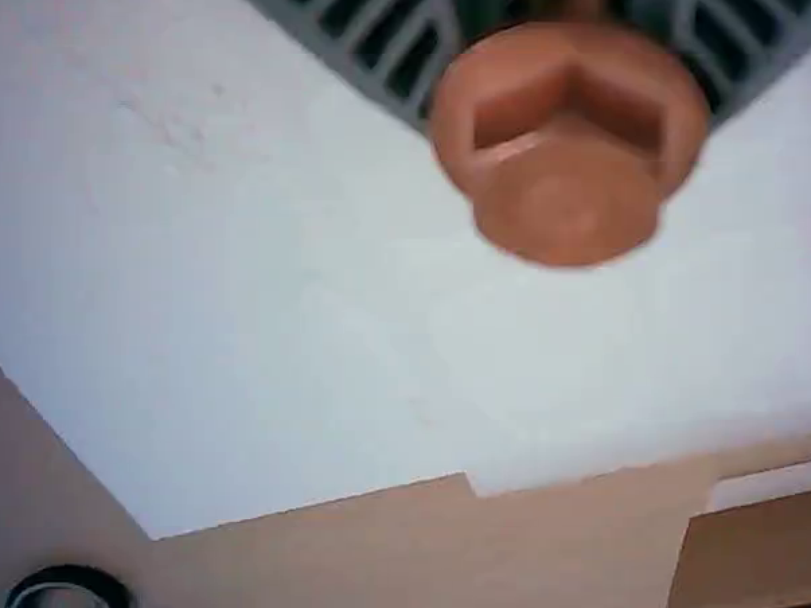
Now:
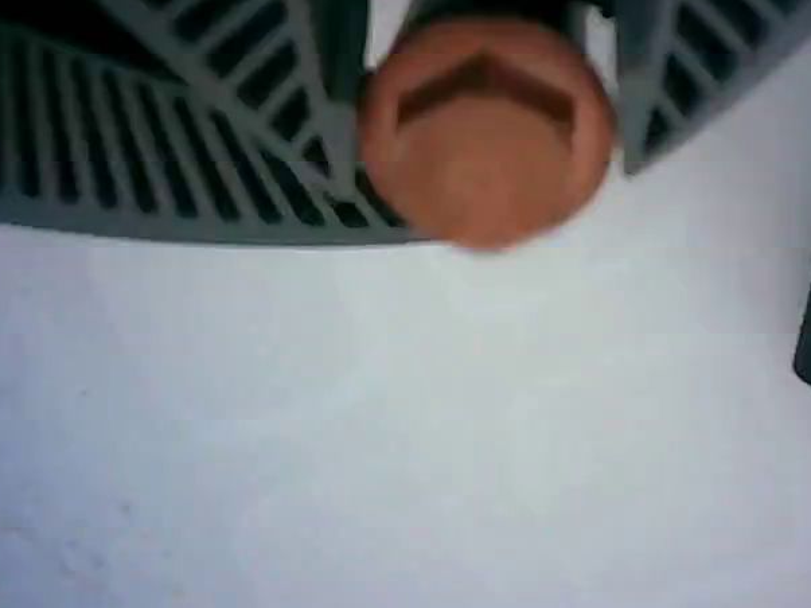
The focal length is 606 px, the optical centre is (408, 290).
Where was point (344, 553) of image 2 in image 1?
out of view
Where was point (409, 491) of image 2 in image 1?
out of view
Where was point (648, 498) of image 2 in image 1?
out of view
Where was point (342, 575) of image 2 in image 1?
out of view
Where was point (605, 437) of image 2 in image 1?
out of view
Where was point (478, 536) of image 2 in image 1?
out of view
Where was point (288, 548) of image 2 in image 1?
out of view
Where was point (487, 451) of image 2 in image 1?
out of view
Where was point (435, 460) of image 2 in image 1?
out of view
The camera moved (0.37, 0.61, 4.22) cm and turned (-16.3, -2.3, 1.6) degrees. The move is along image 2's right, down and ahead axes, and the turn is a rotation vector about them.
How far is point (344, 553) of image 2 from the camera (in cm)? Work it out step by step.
Same point in image 1: out of view, so can't triangulate
Depth ≈ 21.1 cm
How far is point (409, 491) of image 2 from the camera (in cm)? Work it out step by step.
Same point in image 1: out of view, so can't triangulate
Depth ≈ 22.2 cm
